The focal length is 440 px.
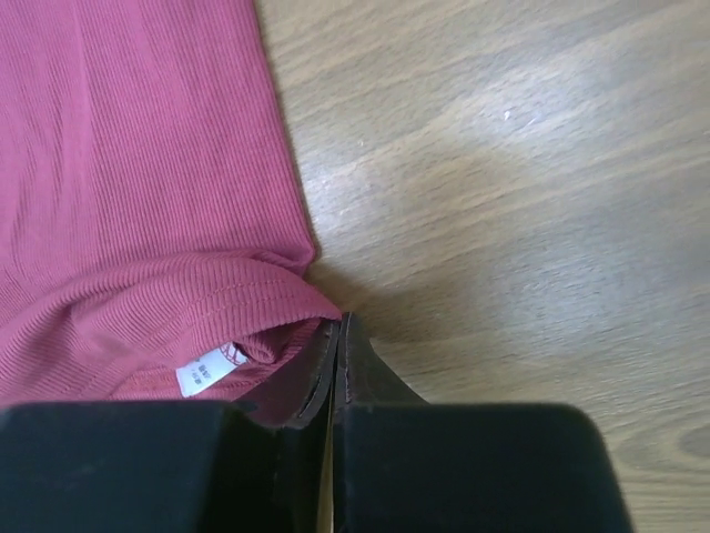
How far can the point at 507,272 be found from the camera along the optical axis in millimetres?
146

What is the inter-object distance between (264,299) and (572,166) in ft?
0.349

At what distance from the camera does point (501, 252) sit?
0.146 metres

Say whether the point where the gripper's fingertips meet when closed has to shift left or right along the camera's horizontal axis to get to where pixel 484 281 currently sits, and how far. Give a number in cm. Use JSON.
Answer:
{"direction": "right", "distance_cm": 4.8}

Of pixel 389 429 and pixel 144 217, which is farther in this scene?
pixel 144 217

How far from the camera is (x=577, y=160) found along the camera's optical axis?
0.135 m

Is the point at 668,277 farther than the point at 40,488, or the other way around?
the point at 668,277

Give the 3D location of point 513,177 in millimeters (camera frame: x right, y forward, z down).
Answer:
(50, 140, -30)

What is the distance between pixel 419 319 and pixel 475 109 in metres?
0.072

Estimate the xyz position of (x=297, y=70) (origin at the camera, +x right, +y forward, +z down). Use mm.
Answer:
(-20, 148, -68)

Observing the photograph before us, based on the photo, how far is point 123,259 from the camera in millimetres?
168

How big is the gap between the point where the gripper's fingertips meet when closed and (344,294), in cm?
1.6

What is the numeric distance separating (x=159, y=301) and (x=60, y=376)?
6.9 centimetres

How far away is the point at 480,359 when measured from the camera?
154 mm

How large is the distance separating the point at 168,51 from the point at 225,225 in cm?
6.4

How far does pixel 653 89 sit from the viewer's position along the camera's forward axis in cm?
12.7

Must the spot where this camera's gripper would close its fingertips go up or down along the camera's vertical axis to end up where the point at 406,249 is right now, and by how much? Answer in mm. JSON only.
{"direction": "up", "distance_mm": 26}

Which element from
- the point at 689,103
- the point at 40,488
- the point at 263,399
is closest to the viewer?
the point at 40,488

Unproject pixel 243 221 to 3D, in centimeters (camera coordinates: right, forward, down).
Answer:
(-4.1, 15.8, -1.7)

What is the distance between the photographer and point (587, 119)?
0.433 ft

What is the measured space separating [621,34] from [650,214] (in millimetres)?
53

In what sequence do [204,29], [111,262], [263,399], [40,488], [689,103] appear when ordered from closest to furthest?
1. [40,488]
2. [263,399]
3. [689,103]
4. [204,29]
5. [111,262]

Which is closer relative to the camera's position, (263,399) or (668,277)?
(263,399)

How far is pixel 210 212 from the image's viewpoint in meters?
0.160

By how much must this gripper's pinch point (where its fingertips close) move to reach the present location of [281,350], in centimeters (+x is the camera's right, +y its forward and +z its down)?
(-2.2, 0.7, 1.0)

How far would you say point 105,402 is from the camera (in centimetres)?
3.4

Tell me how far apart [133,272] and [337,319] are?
8.1 cm
